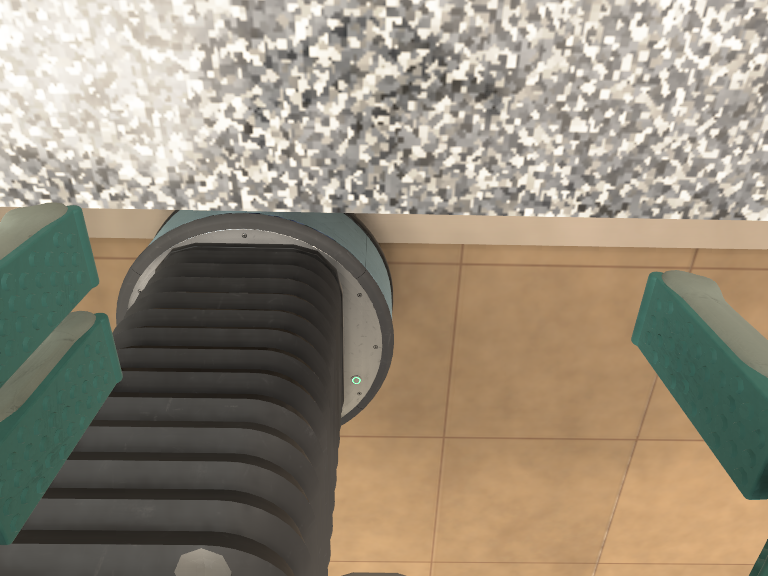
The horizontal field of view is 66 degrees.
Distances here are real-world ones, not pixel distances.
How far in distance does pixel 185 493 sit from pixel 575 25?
491 millimetres

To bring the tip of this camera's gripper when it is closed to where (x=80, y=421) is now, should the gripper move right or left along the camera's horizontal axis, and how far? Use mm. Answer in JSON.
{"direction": "left", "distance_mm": 61}

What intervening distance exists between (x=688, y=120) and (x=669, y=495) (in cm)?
167.9

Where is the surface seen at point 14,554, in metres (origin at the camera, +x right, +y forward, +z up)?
(-0.294, 0.466, -0.212)

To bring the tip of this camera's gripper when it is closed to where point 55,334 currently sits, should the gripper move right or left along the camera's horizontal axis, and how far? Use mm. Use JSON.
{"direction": "left", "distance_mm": 67}

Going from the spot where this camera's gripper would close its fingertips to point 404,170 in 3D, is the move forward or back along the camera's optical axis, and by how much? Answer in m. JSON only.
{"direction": "forward", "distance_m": 0.095}

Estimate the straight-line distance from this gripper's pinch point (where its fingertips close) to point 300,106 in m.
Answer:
0.11

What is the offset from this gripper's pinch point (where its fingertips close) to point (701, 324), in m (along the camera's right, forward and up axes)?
(0.062, -0.022, -0.004)

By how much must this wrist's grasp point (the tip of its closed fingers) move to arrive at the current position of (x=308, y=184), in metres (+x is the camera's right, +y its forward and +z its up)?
(-0.027, 0.097, 0.044)

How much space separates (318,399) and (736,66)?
1.962ft

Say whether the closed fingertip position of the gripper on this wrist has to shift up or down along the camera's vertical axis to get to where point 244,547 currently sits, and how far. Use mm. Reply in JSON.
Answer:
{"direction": "down", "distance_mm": 212}

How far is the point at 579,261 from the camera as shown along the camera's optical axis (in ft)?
4.13

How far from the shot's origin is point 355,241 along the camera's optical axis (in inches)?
41.38

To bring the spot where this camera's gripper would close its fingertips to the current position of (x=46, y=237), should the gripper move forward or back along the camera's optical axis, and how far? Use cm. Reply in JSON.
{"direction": "back", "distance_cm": 2.4}

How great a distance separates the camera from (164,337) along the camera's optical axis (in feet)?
2.42

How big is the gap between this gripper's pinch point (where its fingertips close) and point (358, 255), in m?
0.89

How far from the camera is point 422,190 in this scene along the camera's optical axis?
0.760 ft

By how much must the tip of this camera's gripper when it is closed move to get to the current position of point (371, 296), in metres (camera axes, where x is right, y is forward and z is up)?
(-0.019, 0.885, -0.012)

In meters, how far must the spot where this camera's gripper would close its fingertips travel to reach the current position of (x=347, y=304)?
0.89

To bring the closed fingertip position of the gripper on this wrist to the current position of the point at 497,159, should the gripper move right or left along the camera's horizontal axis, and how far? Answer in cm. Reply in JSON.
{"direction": "right", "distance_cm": 4.6}
